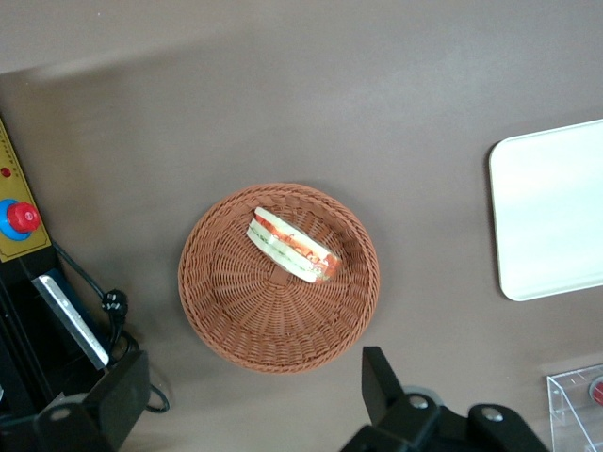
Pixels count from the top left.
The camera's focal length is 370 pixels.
Compared with the point at (23, 256), is the point at (277, 401) closer to the camera? Answer in JSON.
=> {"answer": false}
Checking: how far is the point at (437, 253) from my camera right now in cm? A rough figure will do. Answer in JSON.
=> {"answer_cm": 59}
Give me the depth of the point at (282, 387). Use cm. A rough figure will do. Answer in JSON.
=> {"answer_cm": 63}
Find the distance between the point at (284, 323) and the camera. Use cm. A rough figure will do. Answer in JSON.
=> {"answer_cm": 59}
